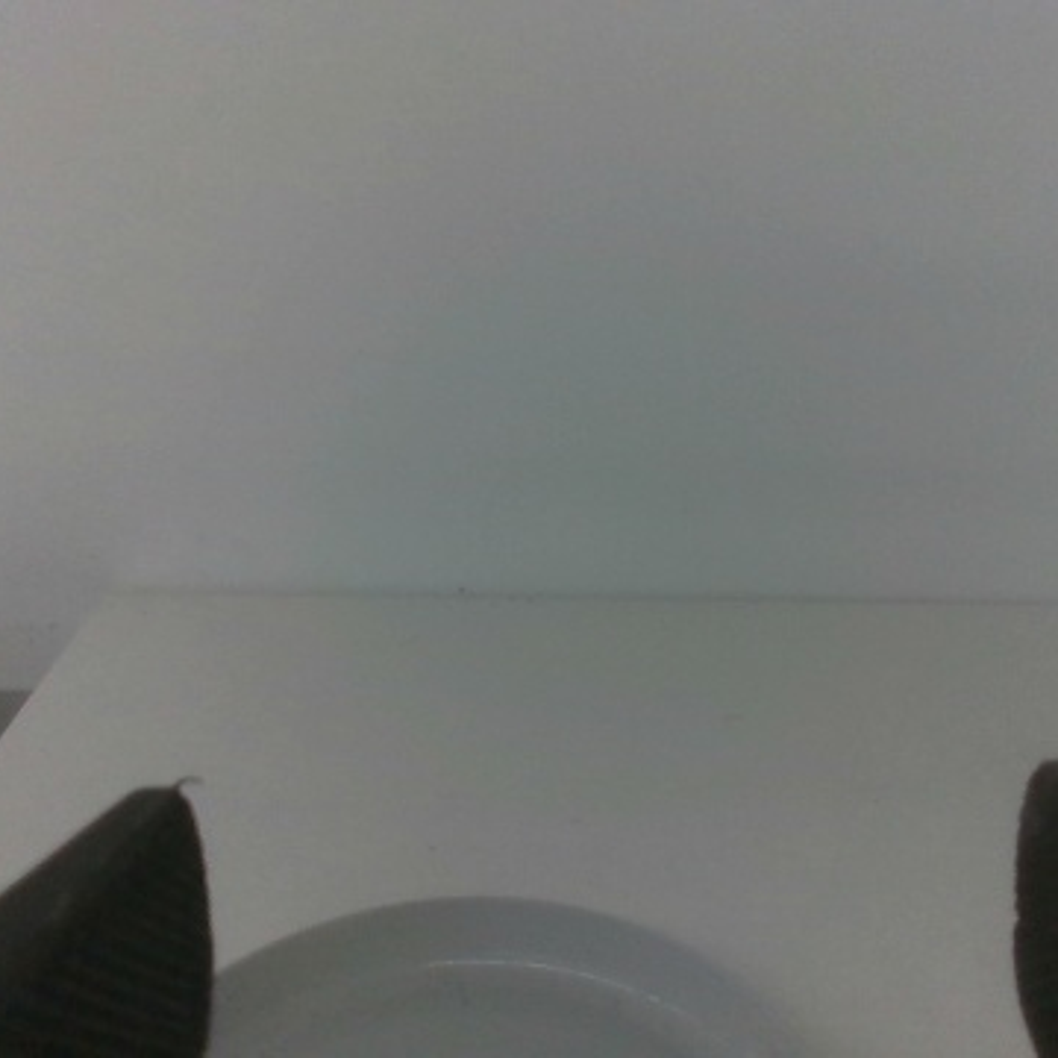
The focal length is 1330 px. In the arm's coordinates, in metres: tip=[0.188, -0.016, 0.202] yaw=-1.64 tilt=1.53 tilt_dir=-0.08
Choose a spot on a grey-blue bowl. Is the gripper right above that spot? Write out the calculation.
Grey-blue bowl: pixel (468, 985)
Where the gripper would land: below the image
Gap right in the image ≈ -0.020 m
Gap up in the image ≈ 0.214 m
Image right, in the arm's axes = (cos(yaw), sin(yaw)) = (cos(-1.64), sin(-1.64)) = (-0.069, -0.998)
Image up, in the arm's axes = (-sin(yaw), cos(yaw)) = (0.998, -0.069)
Move = gap right · image right + gap up · image up = -0.020 · (-0.069, -0.998) + 0.214 · (0.998, -0.069) = (0.215, 0.005) m
Goal = tip + move = (0.188, -0.016) + (0.215, 0.005) = (0.403, -0.011) m
Length of the move = √(0.215² + 0.005²) = 0.215 m
Lined up (within 0.02 m)? 0.215 ≥ 0.02, so no
